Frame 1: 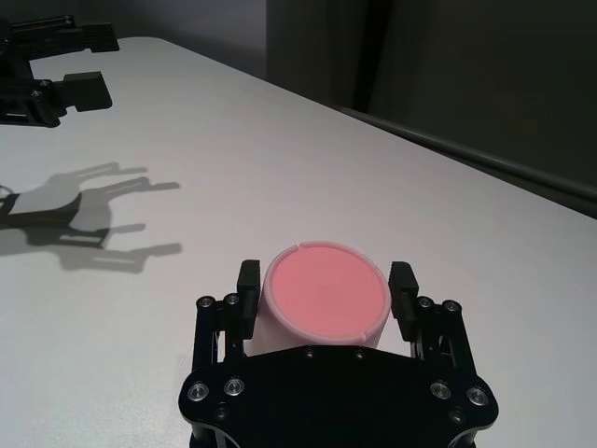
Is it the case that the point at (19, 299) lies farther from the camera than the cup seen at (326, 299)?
yep

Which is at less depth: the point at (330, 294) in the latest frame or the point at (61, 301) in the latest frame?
the point at (330, 294) in the latest frame

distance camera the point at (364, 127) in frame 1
44.1 cm

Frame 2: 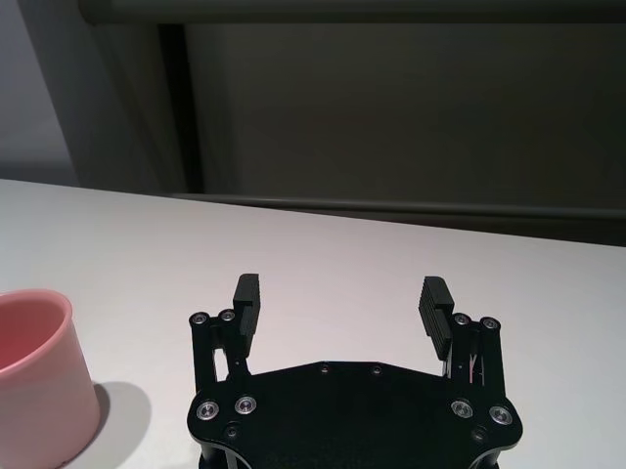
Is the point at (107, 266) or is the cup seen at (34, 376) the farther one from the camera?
the point at (107, 266)

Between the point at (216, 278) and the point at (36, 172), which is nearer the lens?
the point at (216, 278)

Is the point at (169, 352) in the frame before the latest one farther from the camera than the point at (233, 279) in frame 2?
nope

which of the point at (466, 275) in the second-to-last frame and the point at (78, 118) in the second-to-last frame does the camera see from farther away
the point at (78, 118) in the second-to-last frame

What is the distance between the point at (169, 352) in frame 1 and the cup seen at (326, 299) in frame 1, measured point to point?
12.0 cm

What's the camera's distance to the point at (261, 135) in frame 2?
91.8 cm

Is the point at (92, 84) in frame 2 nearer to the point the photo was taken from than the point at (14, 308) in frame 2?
nope

